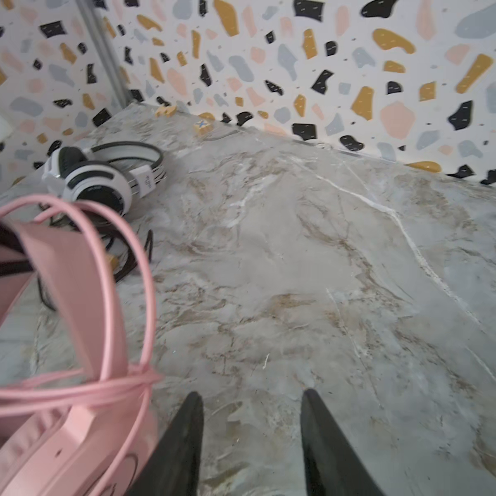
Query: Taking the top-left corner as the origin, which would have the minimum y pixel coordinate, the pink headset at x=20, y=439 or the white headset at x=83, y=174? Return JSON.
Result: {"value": "the white headset"}
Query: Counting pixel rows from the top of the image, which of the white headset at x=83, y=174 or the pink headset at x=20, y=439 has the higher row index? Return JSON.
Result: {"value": "the pink headset"}
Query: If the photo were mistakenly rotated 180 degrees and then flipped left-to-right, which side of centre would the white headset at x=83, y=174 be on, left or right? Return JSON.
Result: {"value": "left"}
